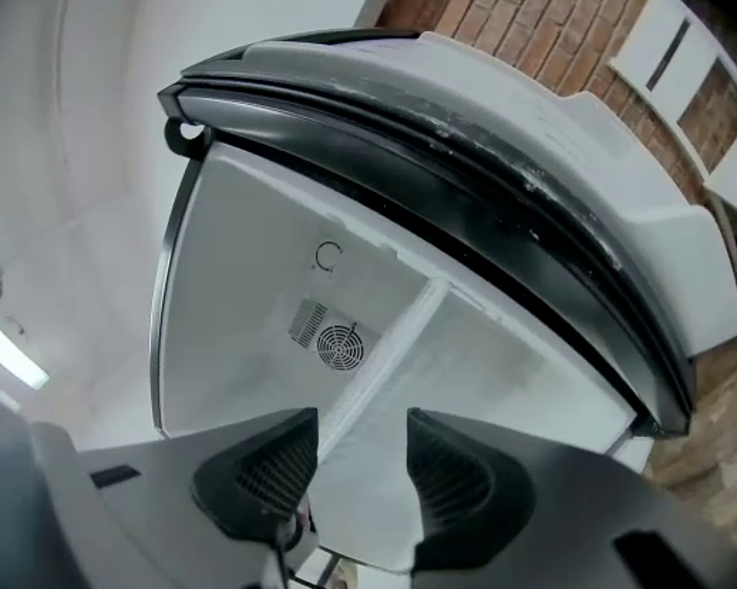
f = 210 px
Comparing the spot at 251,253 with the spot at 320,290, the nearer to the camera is the spot at 251,253.
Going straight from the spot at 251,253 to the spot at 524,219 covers 24 cm.
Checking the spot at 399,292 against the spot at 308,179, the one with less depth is the spot at 308,179.
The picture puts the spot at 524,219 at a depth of 7 cm.
